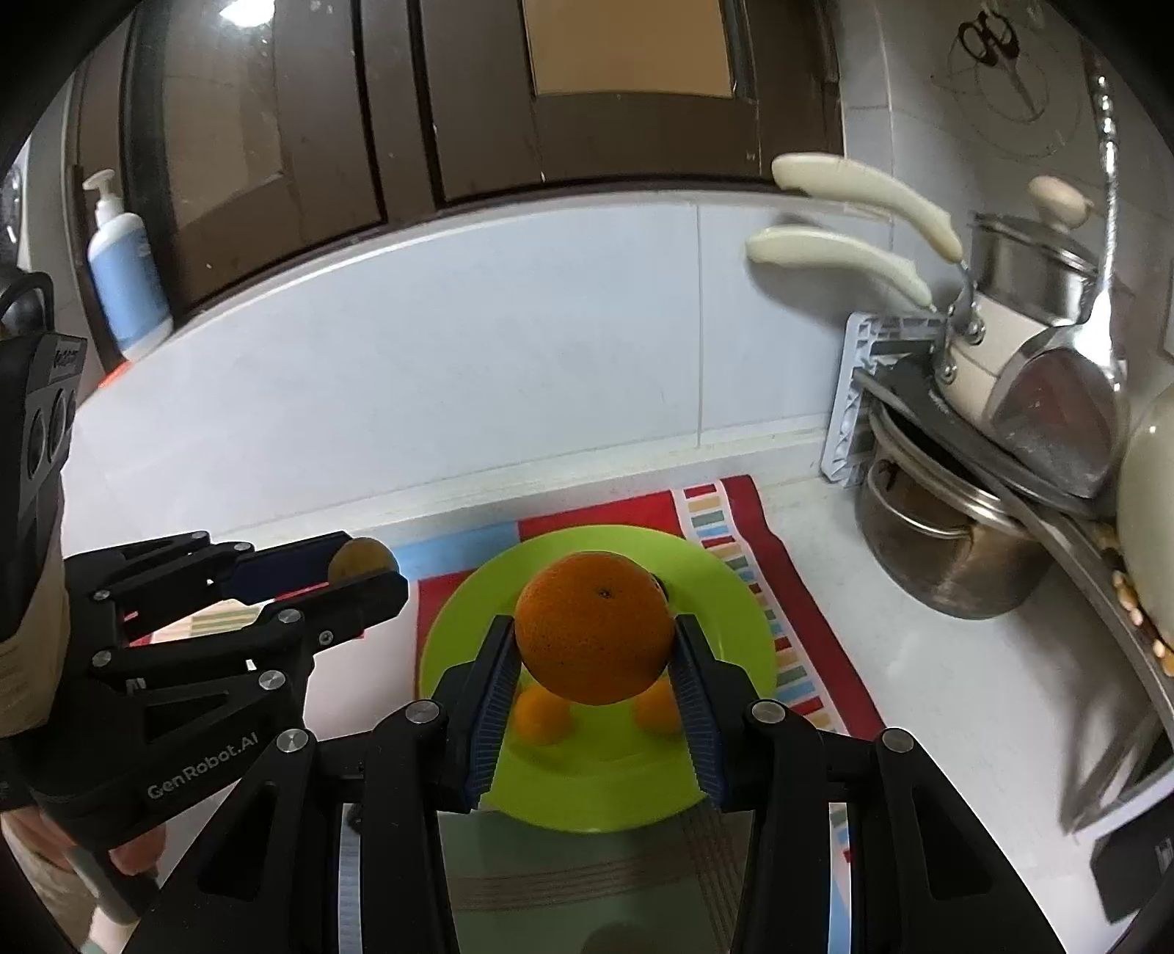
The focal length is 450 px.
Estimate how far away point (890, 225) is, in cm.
26.9
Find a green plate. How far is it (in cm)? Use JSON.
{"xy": [613, 776], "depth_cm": 21.2}
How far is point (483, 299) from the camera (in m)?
0.270
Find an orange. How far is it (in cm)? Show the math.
Location: (593, 621)
Endpoints: (521, 653), (667, 602)
Size in pixels = √((667 − 521)² + (653 − 602)²) = 155 px
Real size ≈ 3.9 cm
Depth = focal length × real size ÷ size in pixels = 450 × 3.9 ÷ 155 = 11.3 cm
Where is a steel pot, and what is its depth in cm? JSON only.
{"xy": [939, 534], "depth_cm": 20.9}
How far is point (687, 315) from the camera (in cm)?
30.3
